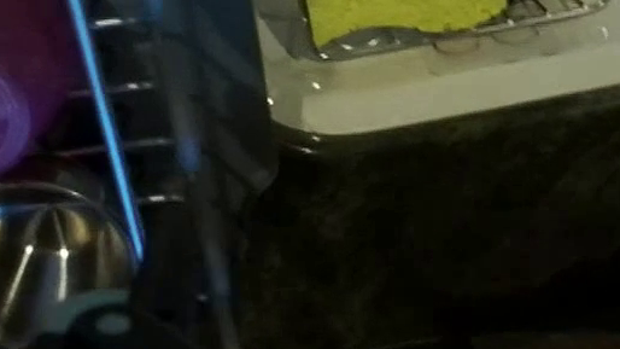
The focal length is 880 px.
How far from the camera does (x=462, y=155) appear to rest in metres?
0.499

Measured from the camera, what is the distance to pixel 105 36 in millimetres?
400

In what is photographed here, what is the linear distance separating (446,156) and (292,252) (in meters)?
0.105

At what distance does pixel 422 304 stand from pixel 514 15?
18.6 centimetres

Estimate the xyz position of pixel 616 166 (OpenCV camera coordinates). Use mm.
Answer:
(175, -5, 517)

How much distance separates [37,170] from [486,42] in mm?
288

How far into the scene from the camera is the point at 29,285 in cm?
39.7

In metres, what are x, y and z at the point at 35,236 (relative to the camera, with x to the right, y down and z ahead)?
(-0.129, 0.029, 0.412)

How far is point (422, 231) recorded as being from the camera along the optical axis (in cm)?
52.3

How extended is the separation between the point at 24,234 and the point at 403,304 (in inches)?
9.54

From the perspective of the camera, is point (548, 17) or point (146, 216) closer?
point (146, 216)

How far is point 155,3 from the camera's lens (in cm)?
28.8

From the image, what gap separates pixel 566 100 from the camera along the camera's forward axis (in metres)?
0.500

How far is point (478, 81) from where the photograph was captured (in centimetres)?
51.7

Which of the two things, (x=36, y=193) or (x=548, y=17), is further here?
(x=548, y=17)

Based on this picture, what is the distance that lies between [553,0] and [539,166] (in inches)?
4.56

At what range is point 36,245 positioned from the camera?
40.9 centimetres

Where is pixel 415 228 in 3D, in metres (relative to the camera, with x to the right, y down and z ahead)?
(0.061, 0.031, 0.522)

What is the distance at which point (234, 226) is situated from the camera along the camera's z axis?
0.474 meters

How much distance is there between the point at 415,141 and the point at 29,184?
0.213 metres
